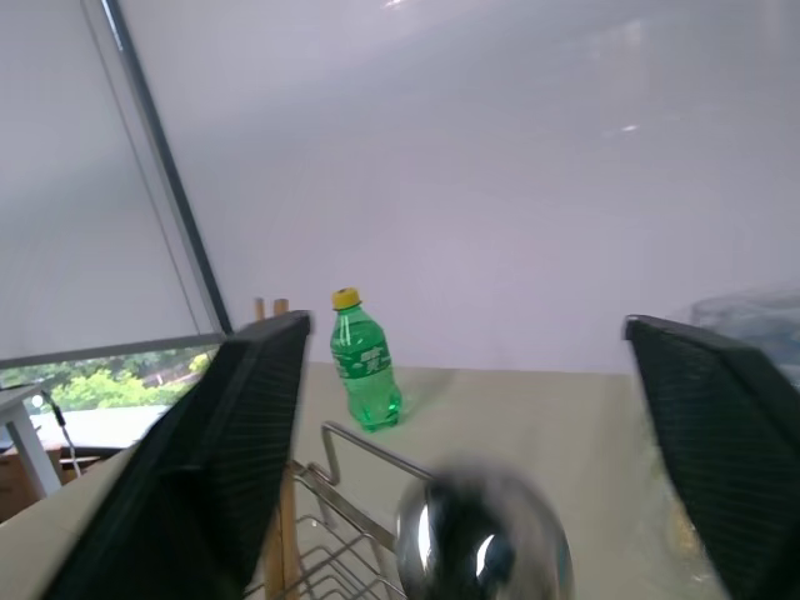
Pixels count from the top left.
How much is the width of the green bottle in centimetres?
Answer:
The breadth of the green bottle is about 6.3 cm.
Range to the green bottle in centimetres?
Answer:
The distance from the camera to the green bottle is 56.7 cm.
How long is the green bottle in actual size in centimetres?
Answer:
The maximum extent of the green bottle is roughly 17.0 cm.
